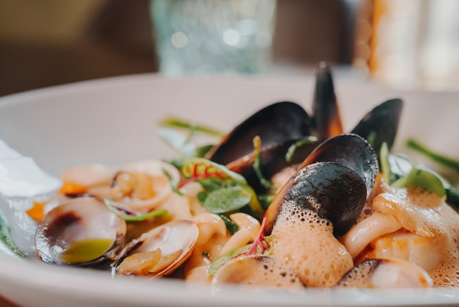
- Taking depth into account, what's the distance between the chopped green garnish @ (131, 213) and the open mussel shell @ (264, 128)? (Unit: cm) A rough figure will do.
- 8 cm.
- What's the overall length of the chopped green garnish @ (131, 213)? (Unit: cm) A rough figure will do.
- 3 cm.
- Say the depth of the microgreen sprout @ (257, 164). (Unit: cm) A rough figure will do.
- 34 cm.
